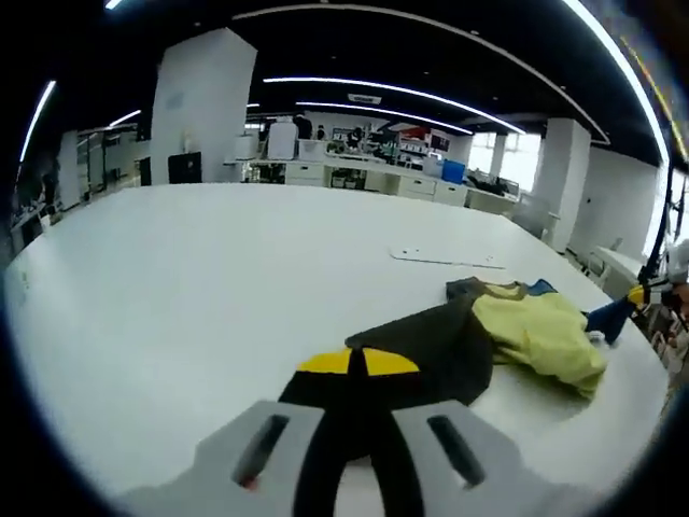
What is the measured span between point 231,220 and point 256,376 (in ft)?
1.48

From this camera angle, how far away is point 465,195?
2.31 metres

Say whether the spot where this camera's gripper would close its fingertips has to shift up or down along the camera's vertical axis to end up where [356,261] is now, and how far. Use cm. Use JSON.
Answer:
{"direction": "up", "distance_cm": 3.5}

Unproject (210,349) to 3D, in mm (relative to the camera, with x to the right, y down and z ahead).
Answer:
(-157, 105, 193)

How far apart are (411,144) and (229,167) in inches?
184.04

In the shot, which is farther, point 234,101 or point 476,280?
point 234,101

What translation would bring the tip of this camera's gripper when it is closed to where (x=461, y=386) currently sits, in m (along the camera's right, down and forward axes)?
(0.103, 0.076, 0.046)

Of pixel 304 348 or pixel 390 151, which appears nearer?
pixel 304 348

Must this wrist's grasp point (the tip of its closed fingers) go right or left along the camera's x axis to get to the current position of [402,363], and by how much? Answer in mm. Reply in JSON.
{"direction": "right", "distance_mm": 23}

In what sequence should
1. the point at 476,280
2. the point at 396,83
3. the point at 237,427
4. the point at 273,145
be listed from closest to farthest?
the point at 237,427
the point at 476,280
the point at 273,145
the point at 396,83

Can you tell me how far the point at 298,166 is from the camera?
2.08 metres

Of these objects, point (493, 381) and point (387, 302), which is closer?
point (493, 381)

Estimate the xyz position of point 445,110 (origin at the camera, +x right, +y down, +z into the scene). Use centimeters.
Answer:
(252.9, -397.8, 510.4)

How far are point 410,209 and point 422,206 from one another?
108 millimetres

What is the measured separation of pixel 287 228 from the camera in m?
0.51

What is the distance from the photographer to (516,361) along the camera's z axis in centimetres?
20.3

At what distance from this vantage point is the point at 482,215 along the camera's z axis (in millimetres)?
916

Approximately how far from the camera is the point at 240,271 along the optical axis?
12.98 inches

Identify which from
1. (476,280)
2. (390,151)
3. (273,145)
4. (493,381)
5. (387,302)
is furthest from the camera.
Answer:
(390,151)

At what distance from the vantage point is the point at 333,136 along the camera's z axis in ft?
19.39

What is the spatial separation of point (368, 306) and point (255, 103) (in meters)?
6.68

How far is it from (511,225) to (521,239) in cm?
20.9

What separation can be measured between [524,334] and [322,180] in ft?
7.18

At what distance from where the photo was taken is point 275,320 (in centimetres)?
25.3

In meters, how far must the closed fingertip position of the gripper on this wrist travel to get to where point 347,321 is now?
0.15

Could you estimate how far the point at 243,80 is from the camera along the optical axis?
2139 mm

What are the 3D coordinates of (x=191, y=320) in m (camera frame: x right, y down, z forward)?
(-0.205, 0.085, 0.221)
